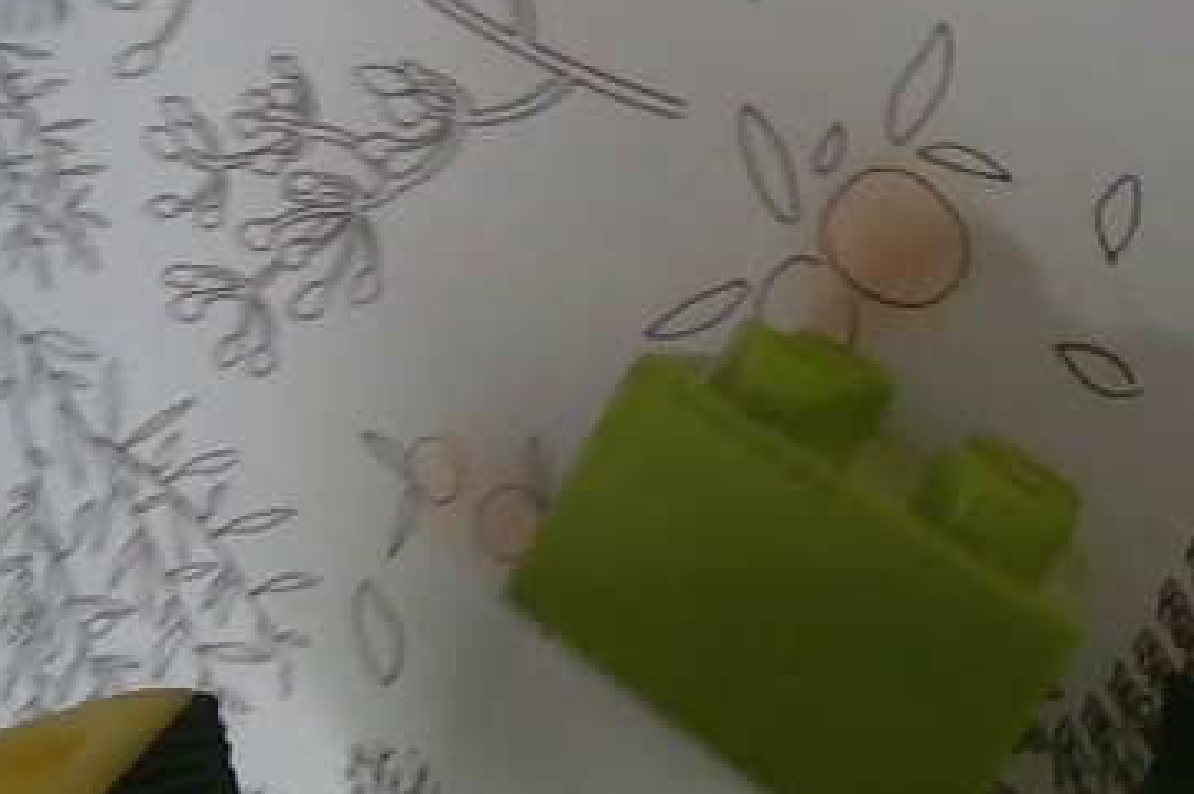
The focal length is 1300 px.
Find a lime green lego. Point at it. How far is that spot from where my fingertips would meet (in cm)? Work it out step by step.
Where the fingertips would meet: pixel (694, 742), depth ≈ 9.3 cm
Lime green lego: pixel (808, 590), depth ≈ 7.7 cm
Forward = object depth - fingertip depth = 7.7 - 9.3 = -1.6 cm
Right of the fingertips ≈ 0.7 cm
Down from the fingertips ≈ -1.5 cm
Total distance = √(forward² + right² + down²) = √((-1.6)² + 0.7² + (-1.5)²) = 2.3 cm
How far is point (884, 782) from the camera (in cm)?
7.5
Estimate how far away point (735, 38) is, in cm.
11.6
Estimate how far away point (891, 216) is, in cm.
11.0
